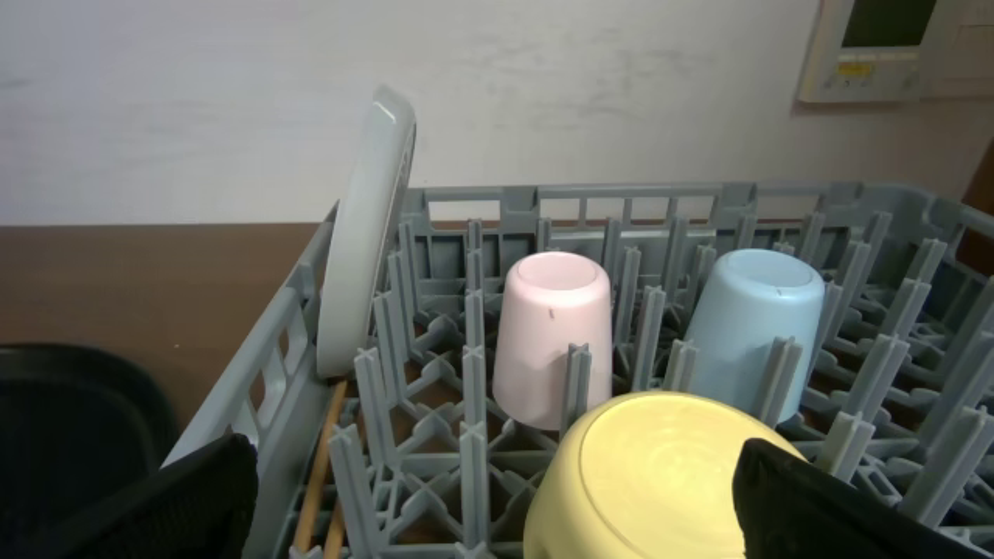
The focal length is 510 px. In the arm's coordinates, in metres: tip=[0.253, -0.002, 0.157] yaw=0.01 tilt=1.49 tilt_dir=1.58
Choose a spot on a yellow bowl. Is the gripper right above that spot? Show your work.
Yellow bowl: at (632, 499)
Spot straight below the gripper: below the picture
Offset right in the picture ≈ 0.045 m
Offset up in the picture ≈ 0.048 m
Picture right, in the arm's axes = (cos(yaw), sin(yaw)) = (cos(0.01), sin(0.01)) = (1.000, 0.010)
Picture up, in the arm's axes = (-sin(yaw), cos(yaw)) = (-0.010, 1.000)
Move = offset right × picture right + offset up × picture up = 0.045 × (1.000, 0.010) + 0.048 × (-0.010, 1.000) = (0.045, 0.048) m
New position = tip + move = (0.253, -0.002) + (0.045, 0.048) = (0.298, 0.046) m
Distance to move = √(0.045² + 0.048²) = 0.066 m
Lined up (within 0.02 m)? 0.066 ≥ 0.02, so no
